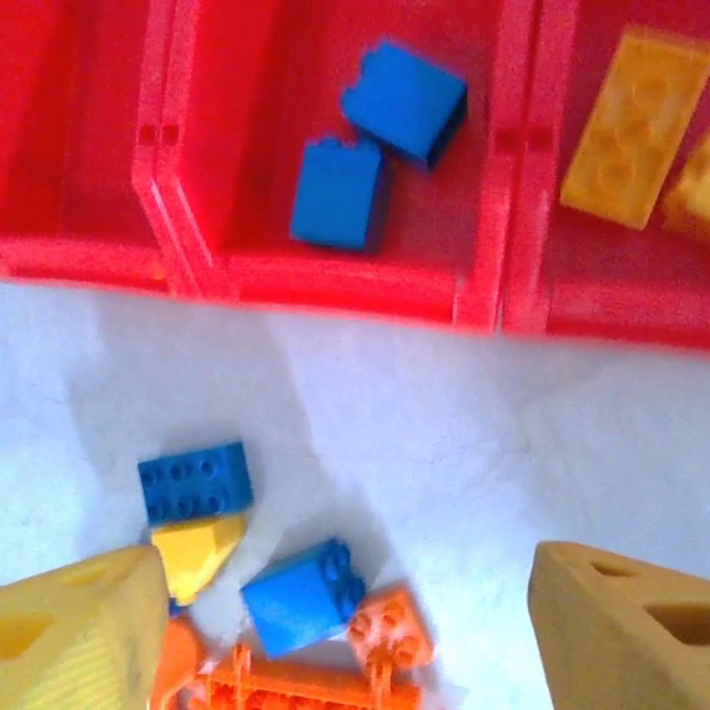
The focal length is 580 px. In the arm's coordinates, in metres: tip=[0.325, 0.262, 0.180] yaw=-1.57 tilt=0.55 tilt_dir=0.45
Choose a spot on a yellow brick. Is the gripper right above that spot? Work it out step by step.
Yellow brick: at (658, 73)
Where the gripper would land: (443, 447)
Error right in the image ≈ 0.082 m
Error up in the image ≈ 0.138 m
Image right, in the arm's axes = (cos(yaw), sin(yaw)) = (cos(-1.57), sin(-1.57)) = (0.001, -1.000)
Image up, in the arm's axes = (-sin(yaw), cos(yaw)) = (1.000, 0.001)
Move = error right × image right + error up × image up = 0.082 × (0.001, -1.000) + 0.138 × (1.000, 0.001) = (0.138, -0.082) m
New position = tip + move = (0.325, 0.262) + (0.138, -0.082) = (0.463, 0.180) m
Distance to move = √(0.138² + (-0.082)²) = 0.161 m
Lined up (within 0.02 m)? 0.161 ≥ 0.02, so no
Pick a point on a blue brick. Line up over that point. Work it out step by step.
Blue brick: at (303, 599)
Where the gripper would land: (443, 447)
Error right in the image ≈ -0.055 m
Error up in the image ≈ -0.060 m
Image right, in the arm's axes = (cos(yaw), sin(yaw)) = (cos(-1.57), sin(-1.57)) = (0.001, -1.000)
Image up, in the arm's axes = (-sin(yaw), cos(yaw)) = (1.000, 0.001)
Move = error right × image right + error up × image up = -0.055 × (0.001, -1.000) + (-0.060) × (1.000, 0.001) = (-0.060, 0.055) m
New position = tip + move = (0.325, 0.262) + (-0.060, 0.055) = (0.265, 0.317) m
Distance to move = √((-0.060)² + 0.055²) = 0.081 m
Lined up already (within 0.02 m)? 0.081 ≥ 0.02, so no
